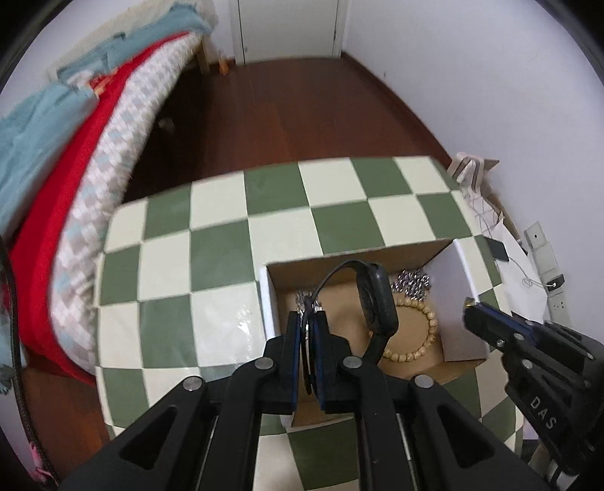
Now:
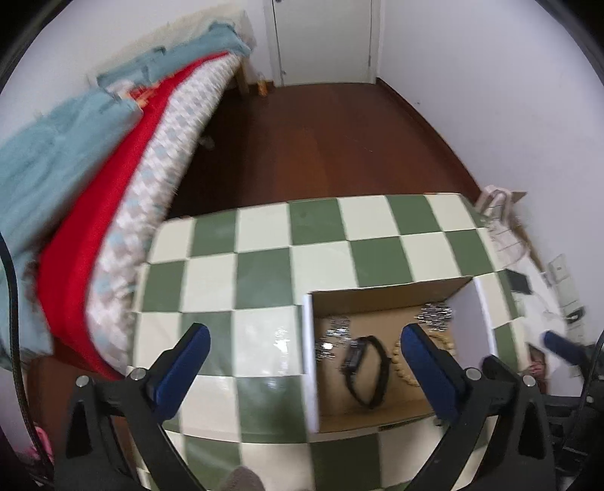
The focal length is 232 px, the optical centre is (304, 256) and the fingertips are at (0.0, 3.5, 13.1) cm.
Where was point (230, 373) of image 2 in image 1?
[194, 363]
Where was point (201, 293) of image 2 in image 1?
[157, 278]
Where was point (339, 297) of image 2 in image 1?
[302, 268]
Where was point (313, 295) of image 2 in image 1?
[270, 267]
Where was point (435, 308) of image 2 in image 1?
[411, 275]
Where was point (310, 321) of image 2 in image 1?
[268, 296]
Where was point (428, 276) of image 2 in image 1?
[400, 240]
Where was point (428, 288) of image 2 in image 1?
[402, 253]
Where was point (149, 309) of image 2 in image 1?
[107, 302]
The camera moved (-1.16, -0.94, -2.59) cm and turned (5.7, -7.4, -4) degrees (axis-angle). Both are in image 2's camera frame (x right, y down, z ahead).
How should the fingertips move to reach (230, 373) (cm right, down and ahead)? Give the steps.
Same point in image 1: (194, 363)
Lens distortion: too large to triangulate
Depth ≈ 23.2 cm
Right of the camera ≈ -8.5 cm
Down from the camera ≈ 13.4 cm
From the fingertips = (right, down, depth) − fingertips = (-8.5, 13.4, 23.2) − (0.0, 3.5, 13.1) = (-8.5, 9.9, 10.1) cm
Between the fingers? no
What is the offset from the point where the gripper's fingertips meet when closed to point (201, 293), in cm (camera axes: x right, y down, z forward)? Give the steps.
Same point in image 1: (157, 278)
Lens distortion: too large to triangulate
Depth ≈ 28.2 cm
Right of the camera ≈ -13.6 cm
Down from the camera ≈ 4.8 cm
From the fingertips = (right, down, depth) − fingertips = (-13.6, 4.8, 28.2) − (0.0, 3.5, 13.1) = (-13.6, 1.3, 15.1) cm
Between the fingers? no
